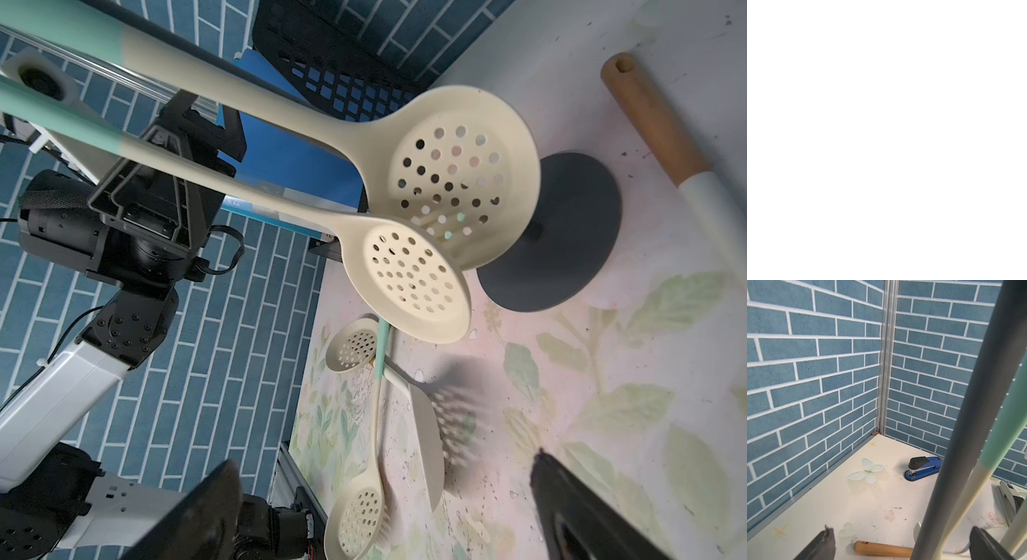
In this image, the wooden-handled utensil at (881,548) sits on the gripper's left.
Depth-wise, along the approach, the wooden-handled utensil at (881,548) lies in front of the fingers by 15.1 cm.
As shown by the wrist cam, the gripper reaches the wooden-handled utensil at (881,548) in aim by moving down.
